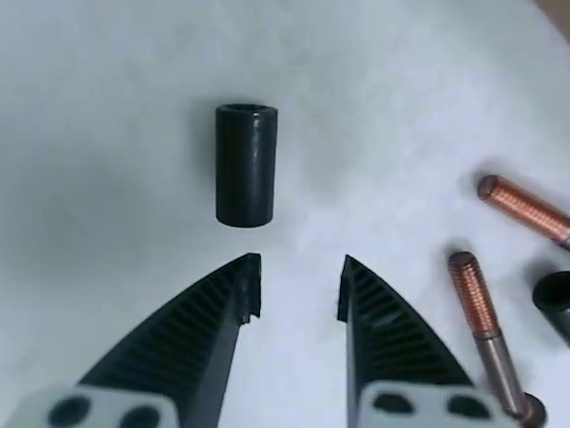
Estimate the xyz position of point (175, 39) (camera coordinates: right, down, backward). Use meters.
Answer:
(-0.031, -0.050, -0.125)

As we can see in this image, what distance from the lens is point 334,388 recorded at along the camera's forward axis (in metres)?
0.166

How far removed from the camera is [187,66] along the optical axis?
127mm

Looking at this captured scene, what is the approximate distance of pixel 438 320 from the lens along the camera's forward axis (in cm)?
15.6

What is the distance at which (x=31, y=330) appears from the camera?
0.519ft

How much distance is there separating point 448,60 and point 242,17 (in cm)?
6.1

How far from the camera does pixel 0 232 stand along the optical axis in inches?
5.73

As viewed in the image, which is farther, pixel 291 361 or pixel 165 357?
pixel 291 361

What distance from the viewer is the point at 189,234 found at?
0.145m

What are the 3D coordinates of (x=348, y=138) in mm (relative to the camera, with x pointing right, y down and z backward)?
(20, -23, -134)

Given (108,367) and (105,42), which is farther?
(105,42)

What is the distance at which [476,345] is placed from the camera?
15.9 cm

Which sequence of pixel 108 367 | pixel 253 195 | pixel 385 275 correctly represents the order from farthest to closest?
pixel 385 275, pixel 253 195, pixel 108 367

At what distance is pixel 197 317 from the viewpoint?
0.342ft

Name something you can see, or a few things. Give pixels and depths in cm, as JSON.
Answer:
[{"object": "copper bolts", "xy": [477, 299], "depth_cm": 14.3}, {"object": "worktop", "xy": [78, 63], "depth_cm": 12.7}, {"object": "black sleeve", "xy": [246, 164], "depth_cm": 12.0}]

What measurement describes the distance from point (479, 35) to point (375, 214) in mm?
61

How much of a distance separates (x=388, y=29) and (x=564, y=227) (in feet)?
0.264

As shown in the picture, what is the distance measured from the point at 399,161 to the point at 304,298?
2.25 inches
